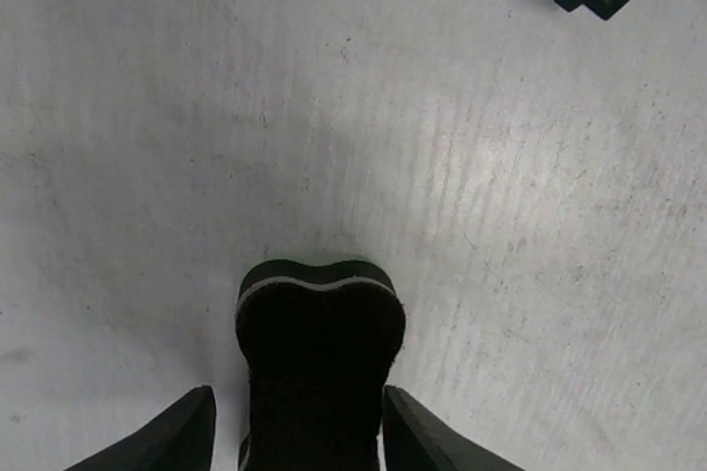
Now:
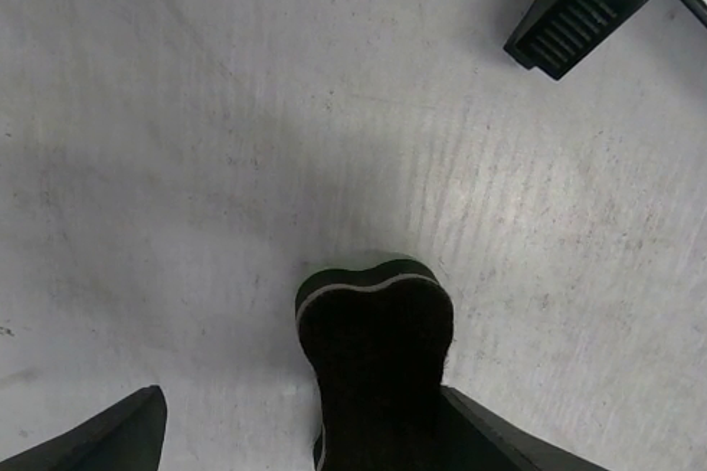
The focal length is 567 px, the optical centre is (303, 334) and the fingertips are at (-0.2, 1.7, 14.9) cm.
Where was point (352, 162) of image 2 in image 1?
[370, 119]
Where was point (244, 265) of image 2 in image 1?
[251, 235]
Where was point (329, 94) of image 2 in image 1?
[345, 41]
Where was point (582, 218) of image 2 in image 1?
[622, 181]
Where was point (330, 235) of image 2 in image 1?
[345, 201]
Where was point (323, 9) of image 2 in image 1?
out of view
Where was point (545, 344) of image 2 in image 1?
[576, 321]
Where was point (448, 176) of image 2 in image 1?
[476, 135]
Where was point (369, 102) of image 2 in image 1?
[390, 51]
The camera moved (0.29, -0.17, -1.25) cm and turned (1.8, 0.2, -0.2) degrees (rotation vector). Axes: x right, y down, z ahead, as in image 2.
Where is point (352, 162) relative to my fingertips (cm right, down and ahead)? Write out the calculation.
Same point in image 1: (370, 119)
Lens distortion: small
Corrected for the turn = (370, 119) rotated by (-1.8, -0.2, 0.2) degrees = (368, 139)
Shift in y = 139 − 162 = -23 px
Pixels from centre = 139 − 334 = -195 px
Depth = (focal length × move down − pixels from centre × move ahead) / shift = (567 × (-0.17) − (-195) × (-1.25)) / (-23) = (-96.39 − 243.75) / (-23) = -340.14 / (-23) = 14.8 cm
Right of the camera = (x − centre x) × depth / focal length = (352 − 303) × 14.8 / 567 = 1.3 cm
Down from the camera = (y − centre y) × depth / focal length = (162 − 334) × 14.8 / 567 = -4.5 cm
From the fingertips = (right, down, depth) − fingertips = (1.3, -4.5, 14.8) − (-0.2, 1.7, 14.9) = (1.5, -6.2, -0.1) cm
Is that point where the fingertips would close? no
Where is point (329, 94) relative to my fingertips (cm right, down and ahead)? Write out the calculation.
Same point in image 1: (345, 41)
Lens distortion: small
Corrected for the turn = (345, 41) rotated by (-1.8, -0.2, 0.2) degrees = (343, 63)
Shift in y = 63 − 94 = -31 px
Pixels from centre = 63 − 334 = -271 px
Depth = (focal length × move down − pixels from centre × move ahead) / shift = (567 × (-0.17) − (-271) × (-1.25)) / (-31) = (-96.39 − 338.75) / (-31) = -435.14 / (-31) = 14.0 cm
Right of the camera = (x − centre x) × depth / focal length = (329 − 303) × 14.0 / 567 = 0.6 cm
Down from the camera = (y − centre y) × depth / focal length = (94 − 334) × 14.0 / 567 = -5.9 cm
From the fingertips = (right, down, depth) − fingertips = (0.6, -5.9, 14.0) − (-0.2, 1.7, 14.9) = (0.8, -7.6, -0.9) cm
Is that point where the fingertips would close? no
